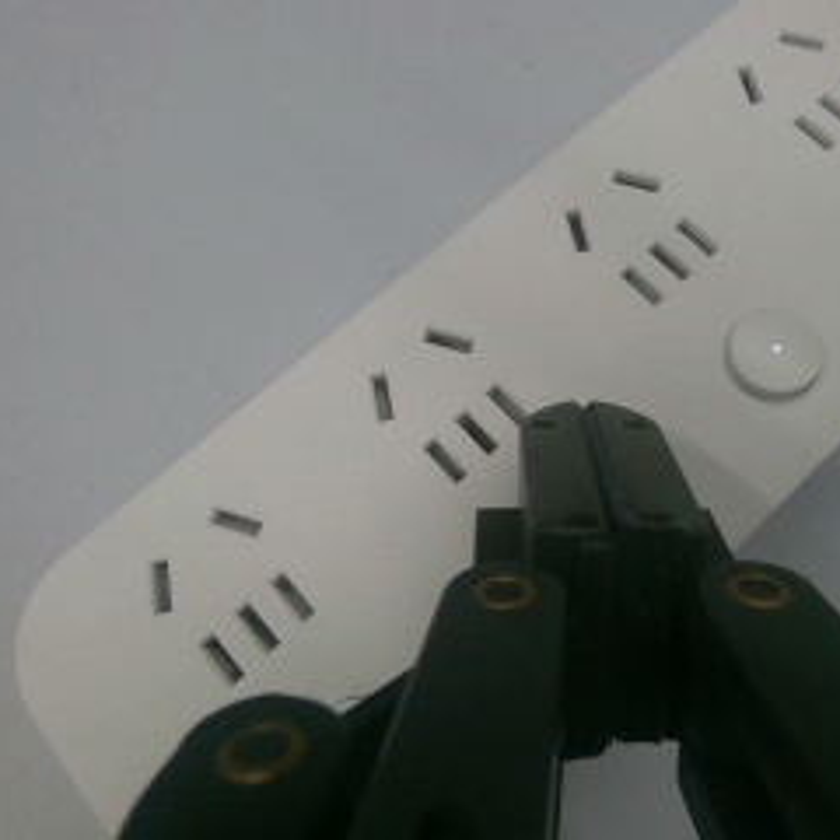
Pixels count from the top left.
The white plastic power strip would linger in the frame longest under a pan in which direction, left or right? right
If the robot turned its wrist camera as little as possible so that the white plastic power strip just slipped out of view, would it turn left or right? left
